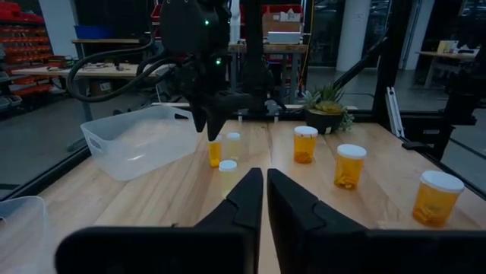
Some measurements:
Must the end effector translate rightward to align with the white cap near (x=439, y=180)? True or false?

true

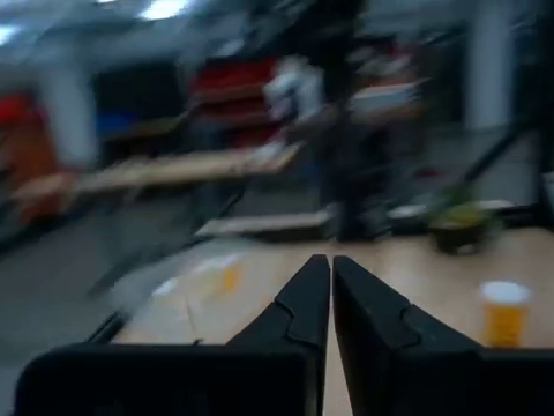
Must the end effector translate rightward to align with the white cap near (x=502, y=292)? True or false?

true

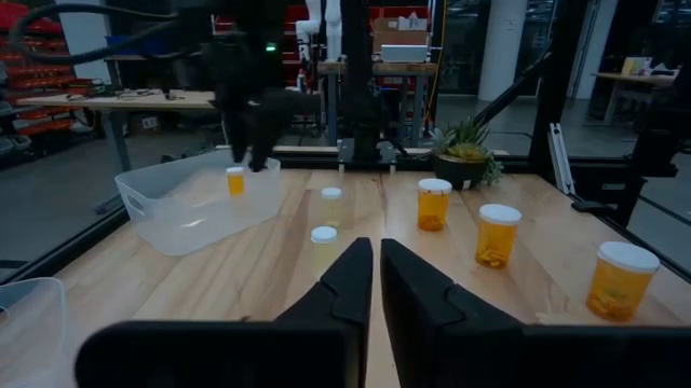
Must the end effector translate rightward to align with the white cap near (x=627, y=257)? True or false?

true

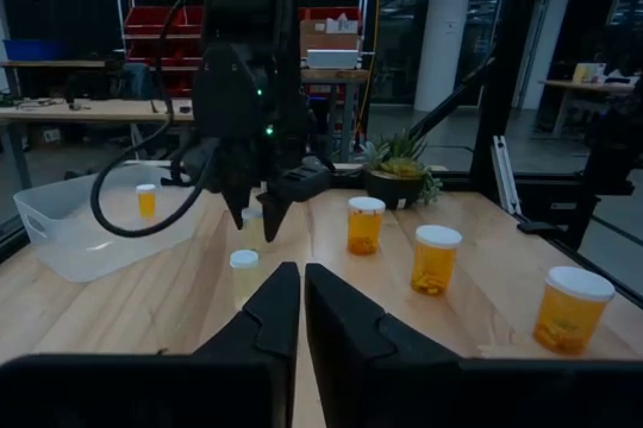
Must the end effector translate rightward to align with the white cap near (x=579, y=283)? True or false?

true

